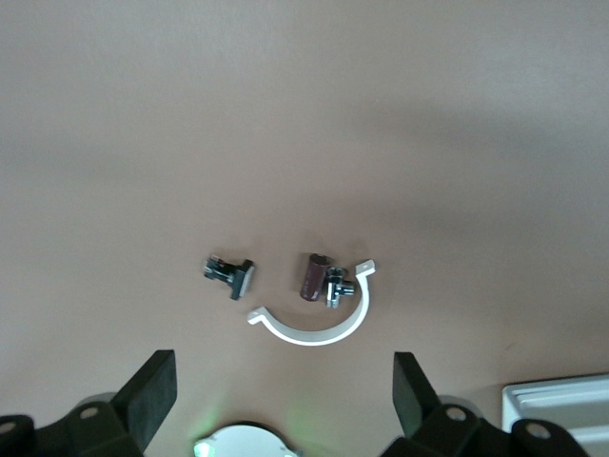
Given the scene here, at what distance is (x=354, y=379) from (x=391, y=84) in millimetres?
451

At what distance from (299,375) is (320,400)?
66 millimetres

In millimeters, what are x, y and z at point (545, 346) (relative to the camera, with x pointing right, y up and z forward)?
(369, -176, 566)

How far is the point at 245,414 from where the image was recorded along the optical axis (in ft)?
2.12

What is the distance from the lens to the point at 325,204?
0.48 metres

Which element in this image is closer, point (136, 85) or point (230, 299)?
point (136, 85)

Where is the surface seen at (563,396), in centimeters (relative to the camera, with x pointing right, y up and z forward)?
(40.1, -25.7, 57.3)

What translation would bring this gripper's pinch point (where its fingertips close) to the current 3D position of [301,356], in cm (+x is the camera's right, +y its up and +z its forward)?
(0.0, -13.6, 42.4)

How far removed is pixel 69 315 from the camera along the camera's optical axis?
1.861 ft

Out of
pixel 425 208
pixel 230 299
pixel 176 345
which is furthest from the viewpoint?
pixel 176 345

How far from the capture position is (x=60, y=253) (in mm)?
524

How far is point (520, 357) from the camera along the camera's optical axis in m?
0.58

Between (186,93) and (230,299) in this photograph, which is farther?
(230,299)

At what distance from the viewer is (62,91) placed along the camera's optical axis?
0.43 m

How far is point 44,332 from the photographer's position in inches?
22.94

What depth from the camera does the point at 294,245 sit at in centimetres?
50.7

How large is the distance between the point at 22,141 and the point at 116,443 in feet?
1.68

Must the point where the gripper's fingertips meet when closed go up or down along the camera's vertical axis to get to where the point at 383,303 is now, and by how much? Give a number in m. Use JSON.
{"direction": "down", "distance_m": 0.042}

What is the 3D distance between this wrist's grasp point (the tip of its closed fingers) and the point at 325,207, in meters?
0.34

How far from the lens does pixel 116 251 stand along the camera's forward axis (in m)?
0.52

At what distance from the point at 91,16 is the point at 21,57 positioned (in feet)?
0.33

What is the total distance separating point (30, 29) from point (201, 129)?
0.684 ft

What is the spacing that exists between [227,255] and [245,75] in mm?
236

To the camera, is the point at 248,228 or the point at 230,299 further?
the point at 230,299

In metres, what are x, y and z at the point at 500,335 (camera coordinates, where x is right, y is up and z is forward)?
(0.294, -0.158, 0.560)

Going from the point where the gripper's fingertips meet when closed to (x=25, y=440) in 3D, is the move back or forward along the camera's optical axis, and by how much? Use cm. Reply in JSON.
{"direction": "back", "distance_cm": 6.6}

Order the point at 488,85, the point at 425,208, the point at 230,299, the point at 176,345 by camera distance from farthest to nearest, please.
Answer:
the point at 176,345 > the point at 230,299 > the point at 425,208 > the point at 488,85
